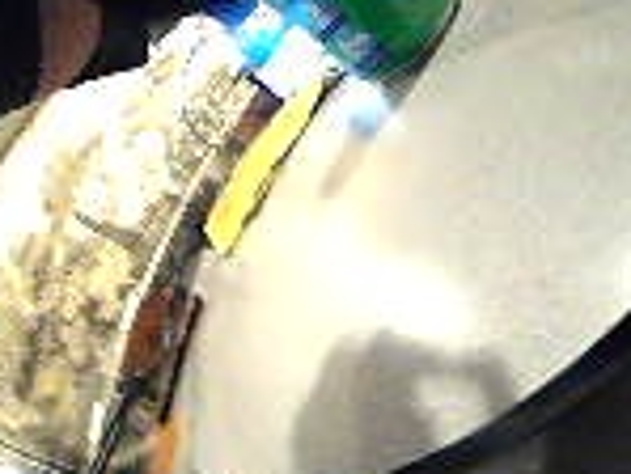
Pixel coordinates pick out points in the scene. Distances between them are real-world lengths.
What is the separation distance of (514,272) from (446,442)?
0.032m

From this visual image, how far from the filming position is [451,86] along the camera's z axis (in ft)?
0.370

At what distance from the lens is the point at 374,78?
0.679 ft

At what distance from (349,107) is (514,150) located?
0.179 metres

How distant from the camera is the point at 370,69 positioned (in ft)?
0.654

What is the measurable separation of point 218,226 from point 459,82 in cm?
34.9

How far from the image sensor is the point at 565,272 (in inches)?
1.56

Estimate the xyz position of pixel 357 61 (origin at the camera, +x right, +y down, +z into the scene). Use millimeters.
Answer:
(23, -116, 197)

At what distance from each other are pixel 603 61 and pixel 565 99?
0.052 ft

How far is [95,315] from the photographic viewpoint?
240.8 cm

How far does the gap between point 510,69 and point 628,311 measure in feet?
0.287

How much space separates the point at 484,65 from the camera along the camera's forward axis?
0.100m

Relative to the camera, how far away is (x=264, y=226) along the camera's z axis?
258 millimetres

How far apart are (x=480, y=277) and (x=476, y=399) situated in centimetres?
2.4

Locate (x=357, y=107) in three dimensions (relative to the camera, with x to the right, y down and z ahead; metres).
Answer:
(0.025, -0.087, 0.208)

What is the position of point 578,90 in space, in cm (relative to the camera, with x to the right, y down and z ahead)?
(5.8, -3.7, 5.5)

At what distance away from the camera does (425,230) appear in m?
0.079

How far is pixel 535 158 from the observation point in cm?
5.8
